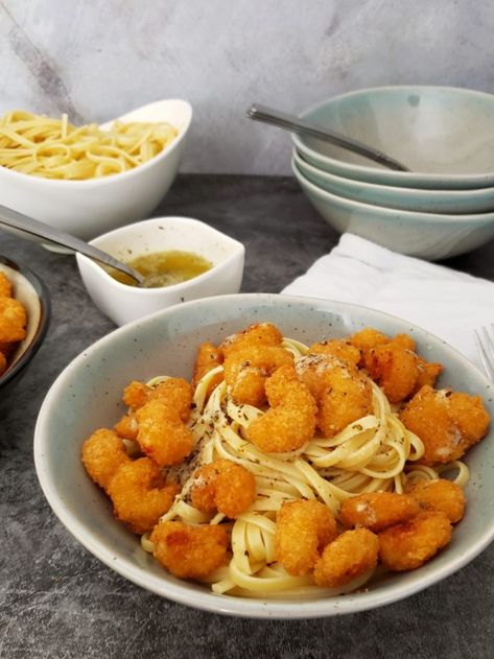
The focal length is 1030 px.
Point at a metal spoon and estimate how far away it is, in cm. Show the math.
Location: (321, 135)
Endpoints: (248, 110), (408, 170)
Size in the image = √((408 − 248)² + (170 − 110)²) = 171 px
True size ≈ 12.4 cm
Distance from the camera = focal length × true size ÷ size in the image = 1030 × 12.4 ÷ 171 = 74.7 cm
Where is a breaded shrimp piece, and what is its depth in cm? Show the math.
Location: (445, 422)
Endpoints: (400, 414), (486, 430)
Size in the image = √((486 − 400)² + (430 − 414)²) = 87 px
True size ≈ 4.5 cm
Distance from the camera = focal length × true size ÷ size in the image = 1030 × 4.5 ÷ 87 = 53.3 cm
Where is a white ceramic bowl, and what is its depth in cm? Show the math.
Location: (162, 240)
Endpoints: (83, 280), (243, 249)
Size in the image = √((243 − 83)² + (280 − 249)²) = 163 px
True size ≈ 10.7 cm
Distance from the camera = focal length × true size ÷ size in the image = 1030 × 10.7 ÷ 163 = 67.6 cm
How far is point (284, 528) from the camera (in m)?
0.480
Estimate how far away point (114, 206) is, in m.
0.730
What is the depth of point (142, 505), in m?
0.501
